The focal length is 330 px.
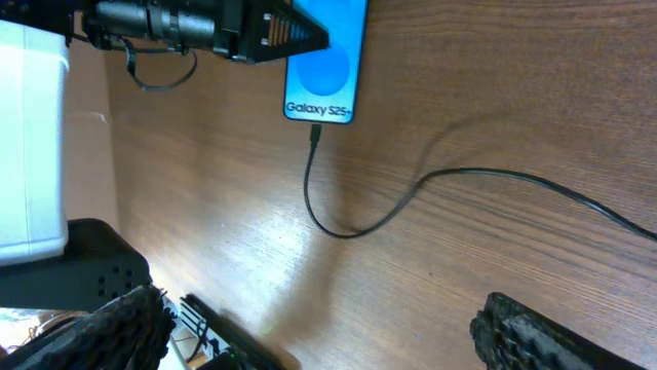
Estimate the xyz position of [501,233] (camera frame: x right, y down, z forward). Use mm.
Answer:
(153, 43, 288)

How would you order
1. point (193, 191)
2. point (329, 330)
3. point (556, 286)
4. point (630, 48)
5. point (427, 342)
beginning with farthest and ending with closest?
point (193, 191) > point (329, 330) > point (427, 342) > point (556, 286) > point (630, 48)

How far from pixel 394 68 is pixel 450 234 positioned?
17.0 centimetres

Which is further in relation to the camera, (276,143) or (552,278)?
(276,143)

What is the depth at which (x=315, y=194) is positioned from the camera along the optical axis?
0.42m

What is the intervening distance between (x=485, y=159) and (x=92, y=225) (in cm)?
38.9

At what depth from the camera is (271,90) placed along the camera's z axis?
17.40 inches

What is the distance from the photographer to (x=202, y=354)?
0.62 metres

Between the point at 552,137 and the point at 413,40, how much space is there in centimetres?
14.7

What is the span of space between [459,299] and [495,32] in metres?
0.24

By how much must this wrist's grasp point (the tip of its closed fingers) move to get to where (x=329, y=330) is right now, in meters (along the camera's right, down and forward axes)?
(0.005, 0.159, 0.347)

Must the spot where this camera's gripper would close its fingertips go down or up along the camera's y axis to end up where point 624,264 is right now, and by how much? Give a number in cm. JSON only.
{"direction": "down", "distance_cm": 2.3}

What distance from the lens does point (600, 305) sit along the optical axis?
0.25 metres

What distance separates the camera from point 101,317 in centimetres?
7.2

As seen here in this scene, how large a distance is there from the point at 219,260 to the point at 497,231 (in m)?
0.46

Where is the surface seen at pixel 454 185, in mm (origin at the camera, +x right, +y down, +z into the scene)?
(119, 1, 308)

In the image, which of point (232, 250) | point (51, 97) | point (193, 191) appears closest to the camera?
point (51, 97)

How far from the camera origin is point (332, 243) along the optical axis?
41.4cm

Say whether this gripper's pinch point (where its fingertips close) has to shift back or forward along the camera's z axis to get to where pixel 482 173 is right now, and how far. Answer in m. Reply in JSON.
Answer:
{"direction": "forward", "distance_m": 0.196}

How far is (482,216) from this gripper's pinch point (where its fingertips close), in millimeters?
245

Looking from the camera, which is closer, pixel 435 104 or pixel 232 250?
pixel 435 104

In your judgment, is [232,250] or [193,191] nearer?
[232,250]

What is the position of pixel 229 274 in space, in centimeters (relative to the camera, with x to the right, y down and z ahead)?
(-16.6, 15.6, 57.4)

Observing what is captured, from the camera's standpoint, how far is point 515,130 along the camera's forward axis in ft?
0.88

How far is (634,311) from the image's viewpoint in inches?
9.42

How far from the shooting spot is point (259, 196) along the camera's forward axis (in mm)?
491

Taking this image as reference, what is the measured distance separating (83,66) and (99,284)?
65.1 centimetres
